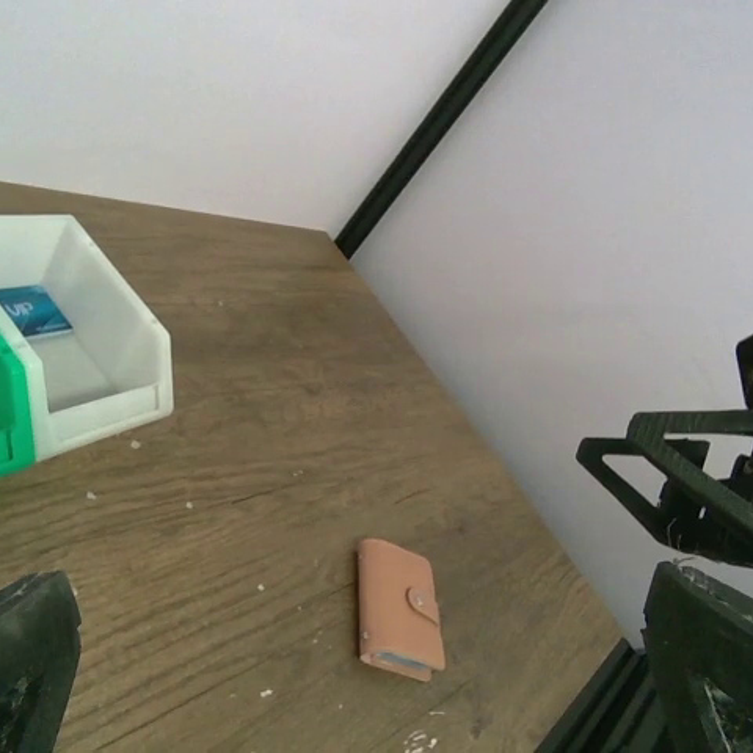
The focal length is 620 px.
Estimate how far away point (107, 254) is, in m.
0.633
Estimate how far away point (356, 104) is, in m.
0.803
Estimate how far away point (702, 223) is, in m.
0.697
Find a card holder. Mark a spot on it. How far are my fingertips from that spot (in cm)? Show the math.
Where the fingertips would meet: at (361, 605), depth ≈ 9.5 cm
Card holder: at (399, 607), depth ≈ 51.3 cm
Forward = object depth - fingertip depth = 51.3 - 9.5 = 41.8 cm
Right of the fingertips ≈ 3.4 cm
Down from the fingertips ≈ 15.4 cm
Straight-line distance = √(forward² + right² + down²) = √(41.8² + 3.4² + 15.4²) = 44.7 cm
